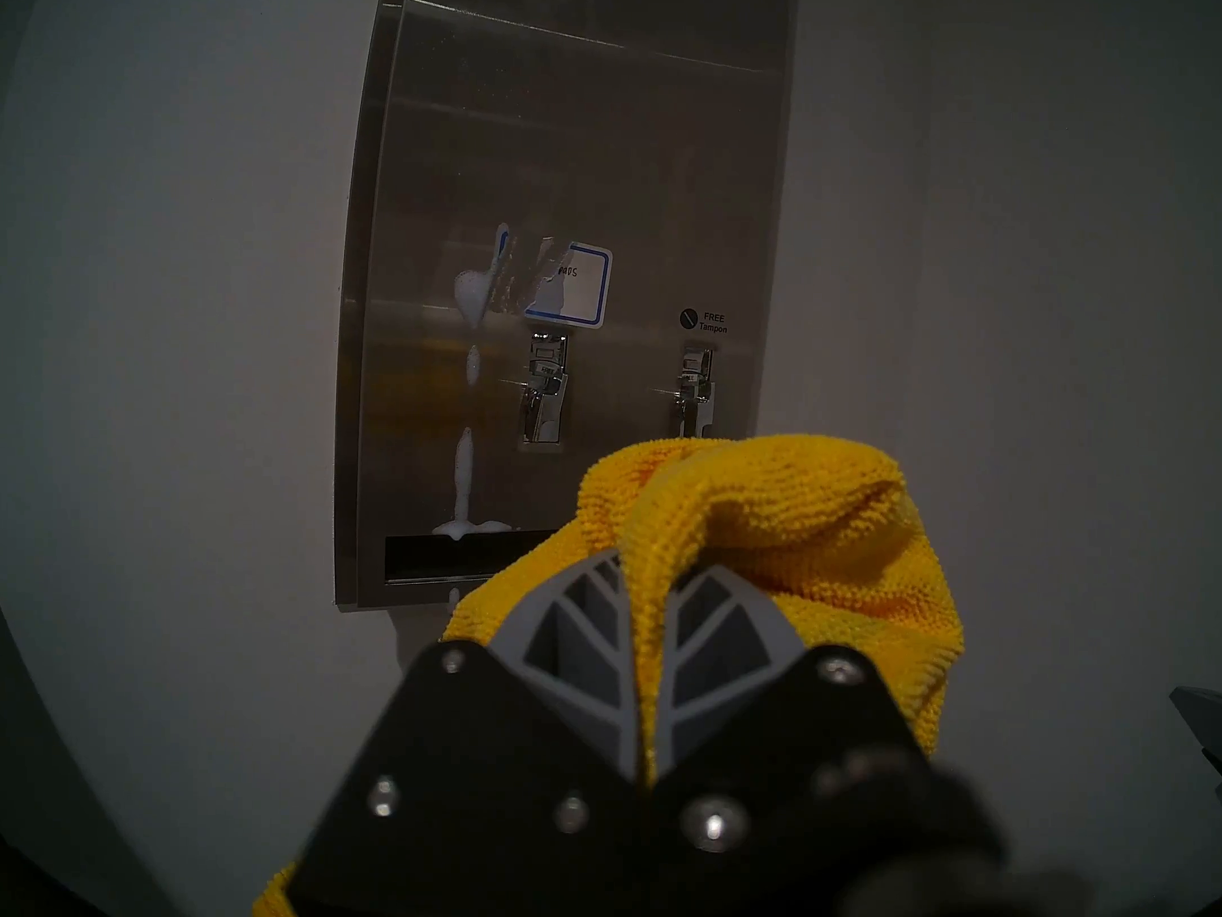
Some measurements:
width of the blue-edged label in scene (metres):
0.051
